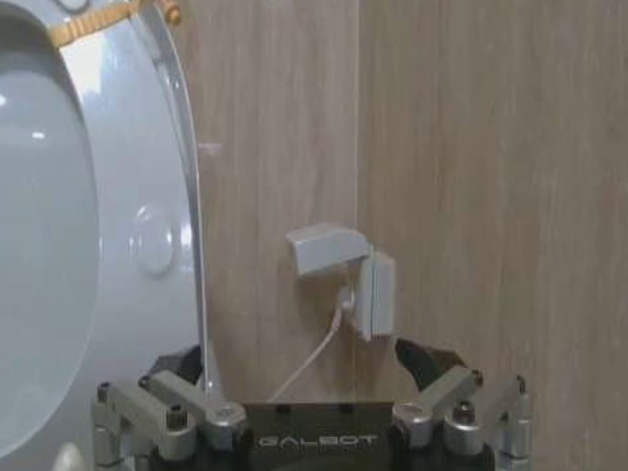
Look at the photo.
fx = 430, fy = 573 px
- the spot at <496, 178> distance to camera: 18.0 in
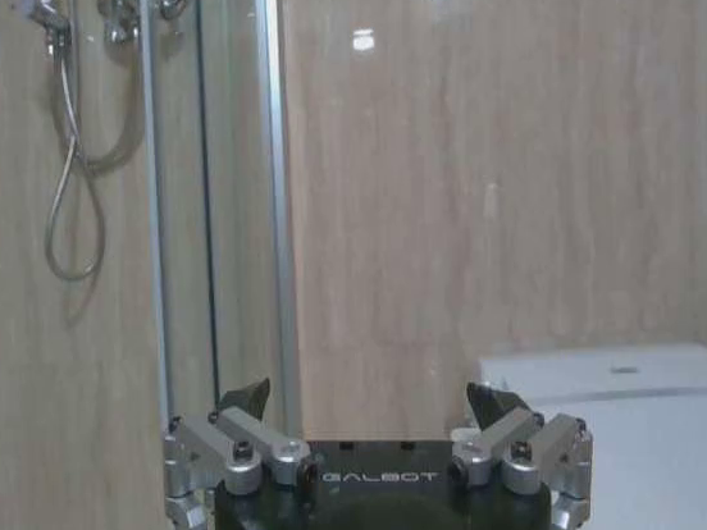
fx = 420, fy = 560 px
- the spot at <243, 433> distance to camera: 5.4 in
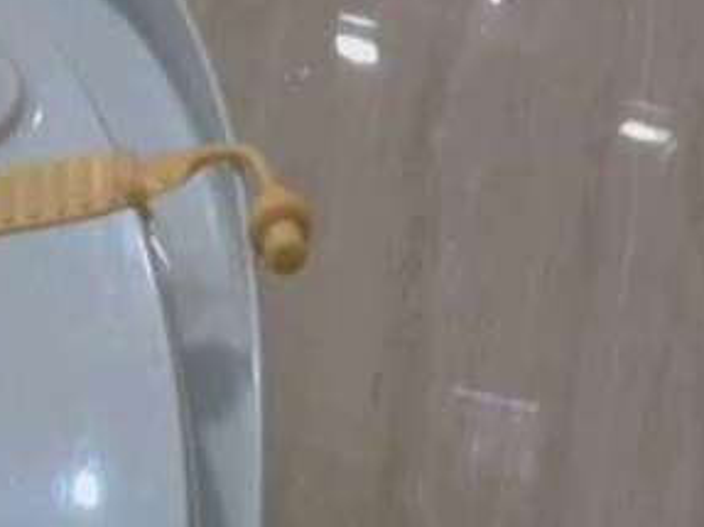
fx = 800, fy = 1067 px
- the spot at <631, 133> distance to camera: 20.9 in
